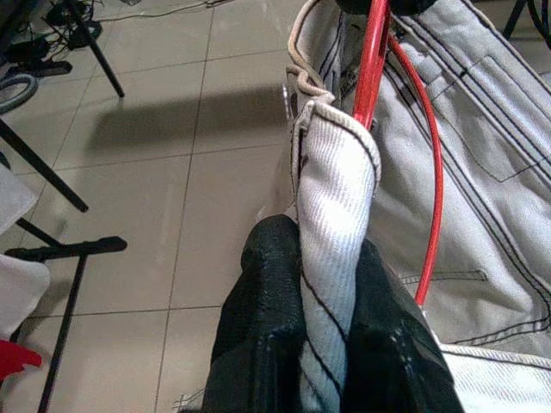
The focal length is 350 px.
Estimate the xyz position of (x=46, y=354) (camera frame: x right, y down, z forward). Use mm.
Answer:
(-600, 383, 906)

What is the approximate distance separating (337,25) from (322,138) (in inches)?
3.84

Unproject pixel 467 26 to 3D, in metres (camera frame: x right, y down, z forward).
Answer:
(0.085, -0.081, 0.153)

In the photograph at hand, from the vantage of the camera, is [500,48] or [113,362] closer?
[500,48]

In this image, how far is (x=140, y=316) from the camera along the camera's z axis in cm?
92.4

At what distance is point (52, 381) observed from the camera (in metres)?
0.871

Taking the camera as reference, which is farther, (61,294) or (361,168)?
(61,294)

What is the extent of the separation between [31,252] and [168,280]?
43.2cm

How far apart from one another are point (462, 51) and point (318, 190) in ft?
0.452

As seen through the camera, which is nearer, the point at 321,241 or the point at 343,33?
the point at 321,241

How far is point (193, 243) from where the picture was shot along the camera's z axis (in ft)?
3.286

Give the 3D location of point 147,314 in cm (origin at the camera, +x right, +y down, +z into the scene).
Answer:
(-34.4, 28.3, 92.4)

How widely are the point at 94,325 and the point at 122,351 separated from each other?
0.115m

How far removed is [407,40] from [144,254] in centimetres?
97.8

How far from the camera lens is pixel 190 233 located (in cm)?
102.2

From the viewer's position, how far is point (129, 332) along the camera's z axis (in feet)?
2.979

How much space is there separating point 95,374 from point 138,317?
161 millimetres

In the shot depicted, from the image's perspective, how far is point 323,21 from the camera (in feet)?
0.443

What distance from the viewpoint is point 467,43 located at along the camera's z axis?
15.4cm

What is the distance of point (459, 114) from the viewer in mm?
159

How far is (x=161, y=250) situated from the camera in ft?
3.305

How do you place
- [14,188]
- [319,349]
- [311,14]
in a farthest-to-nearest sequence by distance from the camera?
1. [14,188]
2. [311,14]
3. [319,349]

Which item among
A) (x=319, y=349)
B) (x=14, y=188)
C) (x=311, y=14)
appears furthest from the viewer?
(x=14, y=188)
